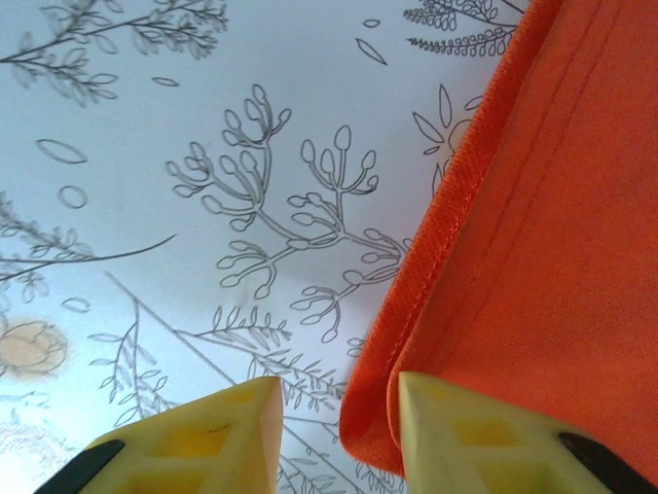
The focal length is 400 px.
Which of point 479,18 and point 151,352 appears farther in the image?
point 151,352

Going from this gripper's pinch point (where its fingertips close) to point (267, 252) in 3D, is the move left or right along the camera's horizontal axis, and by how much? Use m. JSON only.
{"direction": "left", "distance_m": 0.019}

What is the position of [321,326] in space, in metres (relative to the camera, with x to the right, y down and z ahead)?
(-0.003, 0.023, 0.117)

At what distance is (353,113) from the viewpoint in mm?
100

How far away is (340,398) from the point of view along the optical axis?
0.12 meters

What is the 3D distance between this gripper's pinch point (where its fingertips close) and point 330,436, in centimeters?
4.4

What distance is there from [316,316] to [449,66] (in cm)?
7.5

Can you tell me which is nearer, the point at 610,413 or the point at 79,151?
the point at 79,151

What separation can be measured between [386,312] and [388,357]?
1.3 centimetres

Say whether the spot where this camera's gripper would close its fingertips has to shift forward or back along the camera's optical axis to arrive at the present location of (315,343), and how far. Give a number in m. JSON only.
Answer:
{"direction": "forward", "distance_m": 0.025}

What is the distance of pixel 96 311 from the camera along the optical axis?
111 mm

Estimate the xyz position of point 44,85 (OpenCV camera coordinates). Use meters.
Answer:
(-0.068, -0.038, 0.094)

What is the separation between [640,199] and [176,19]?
0.406 ft

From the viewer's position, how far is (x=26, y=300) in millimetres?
109

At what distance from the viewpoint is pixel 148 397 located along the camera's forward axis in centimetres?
12.1

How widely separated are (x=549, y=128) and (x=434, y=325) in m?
0.06

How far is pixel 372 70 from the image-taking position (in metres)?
0.10

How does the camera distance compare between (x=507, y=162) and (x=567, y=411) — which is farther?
(x=567, y=411)

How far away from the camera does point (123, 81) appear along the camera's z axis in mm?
94

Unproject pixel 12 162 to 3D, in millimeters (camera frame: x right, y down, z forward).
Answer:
(-79, -21, 98)

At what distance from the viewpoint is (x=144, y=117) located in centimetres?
9.7

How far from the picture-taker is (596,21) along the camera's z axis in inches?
3.71

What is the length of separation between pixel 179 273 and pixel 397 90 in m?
0.07

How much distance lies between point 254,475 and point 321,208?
6.4 centimetres

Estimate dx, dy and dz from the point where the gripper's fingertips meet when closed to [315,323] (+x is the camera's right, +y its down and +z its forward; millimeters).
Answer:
(-7, -12, 23)
